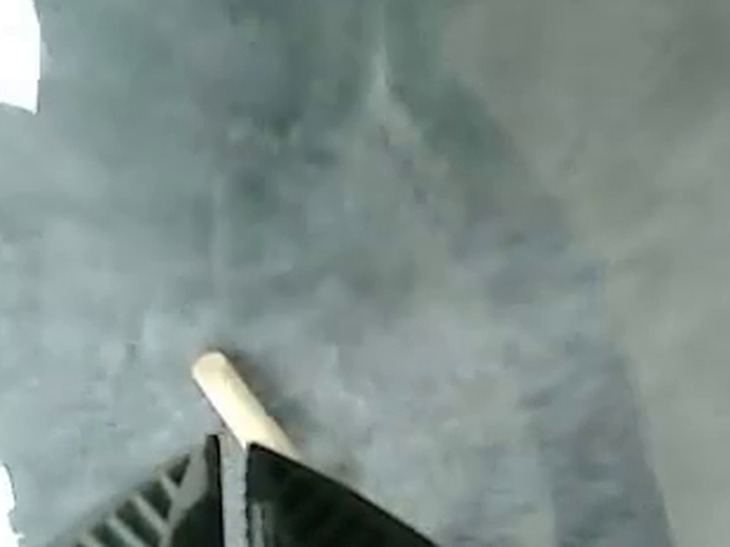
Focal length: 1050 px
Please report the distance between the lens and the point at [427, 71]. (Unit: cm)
I'd estimate 11.4 centimetres.
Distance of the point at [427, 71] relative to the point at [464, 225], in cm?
I'd say 2.2 centimetres.
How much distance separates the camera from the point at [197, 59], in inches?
The point at [197, 59] sits about 4.3 inches away.
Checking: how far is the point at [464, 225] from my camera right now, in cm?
It's about 12.8 centimetres away.
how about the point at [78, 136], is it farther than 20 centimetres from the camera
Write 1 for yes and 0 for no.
0
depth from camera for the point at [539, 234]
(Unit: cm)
Maybe 13.0 centimetres.
